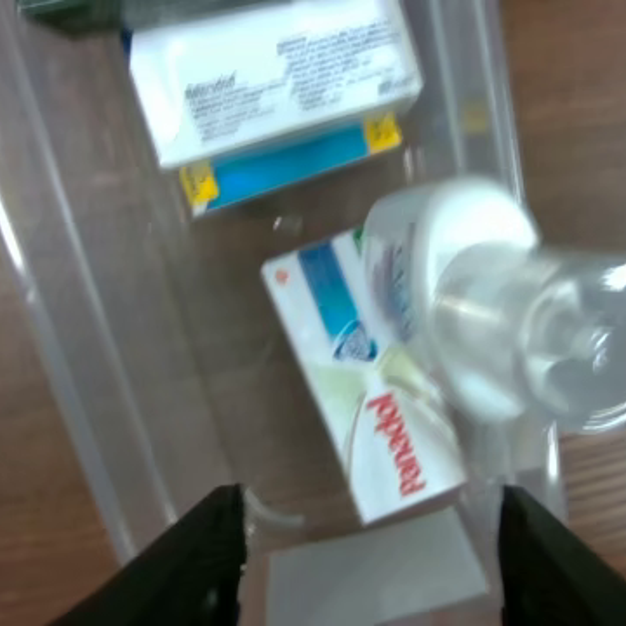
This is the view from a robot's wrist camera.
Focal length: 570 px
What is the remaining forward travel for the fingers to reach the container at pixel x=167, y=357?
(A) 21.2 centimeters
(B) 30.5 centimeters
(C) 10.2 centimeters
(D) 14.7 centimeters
(D) 14.7 centimeters
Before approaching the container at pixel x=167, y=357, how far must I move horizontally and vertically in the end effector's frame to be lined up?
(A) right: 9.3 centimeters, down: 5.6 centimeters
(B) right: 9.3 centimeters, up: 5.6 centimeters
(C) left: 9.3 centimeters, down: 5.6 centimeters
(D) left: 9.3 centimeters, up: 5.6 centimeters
(C) left: 9.3 centimeters, down: 5.6 centimeters
